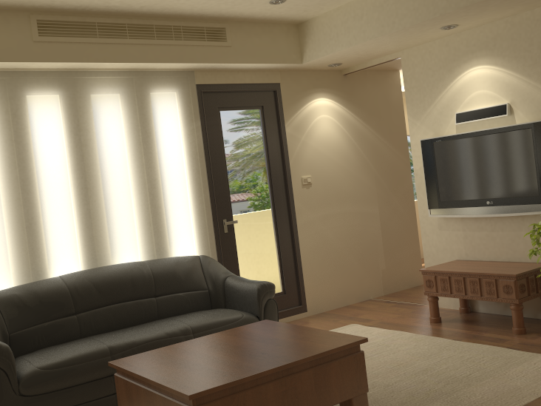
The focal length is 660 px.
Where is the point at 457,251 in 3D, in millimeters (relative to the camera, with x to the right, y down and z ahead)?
(1799, 468, 6306)

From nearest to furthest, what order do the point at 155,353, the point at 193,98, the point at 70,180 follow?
the point at 155,353, the point at 70,180, the point at 193,98

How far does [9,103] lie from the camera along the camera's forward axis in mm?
5244

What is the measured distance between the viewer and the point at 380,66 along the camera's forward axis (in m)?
7.39

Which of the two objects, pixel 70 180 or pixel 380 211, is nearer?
pixel 70 180

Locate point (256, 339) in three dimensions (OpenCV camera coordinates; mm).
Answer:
(-90, 858, 4118)

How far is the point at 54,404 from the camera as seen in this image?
171 inches

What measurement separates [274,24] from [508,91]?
2.30 meters

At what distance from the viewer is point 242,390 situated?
337 centimetres

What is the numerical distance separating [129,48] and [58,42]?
0.60 meters

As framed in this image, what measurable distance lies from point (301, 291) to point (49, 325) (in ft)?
9.14

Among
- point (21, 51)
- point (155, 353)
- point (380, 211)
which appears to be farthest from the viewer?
point (380, 211)

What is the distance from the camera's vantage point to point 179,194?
609 centimetres

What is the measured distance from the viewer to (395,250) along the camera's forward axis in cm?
770

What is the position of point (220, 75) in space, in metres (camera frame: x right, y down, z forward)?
(-0.49, -1.24, 6.40)

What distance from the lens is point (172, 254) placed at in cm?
602

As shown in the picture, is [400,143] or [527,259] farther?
[400,143]

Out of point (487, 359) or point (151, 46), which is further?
point (151, 46)

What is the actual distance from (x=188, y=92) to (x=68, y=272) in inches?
78.5

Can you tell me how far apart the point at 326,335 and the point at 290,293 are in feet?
9.25

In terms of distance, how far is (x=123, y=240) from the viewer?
5750mm

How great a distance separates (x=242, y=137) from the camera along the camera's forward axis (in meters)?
6.61

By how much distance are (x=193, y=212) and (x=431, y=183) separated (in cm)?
230
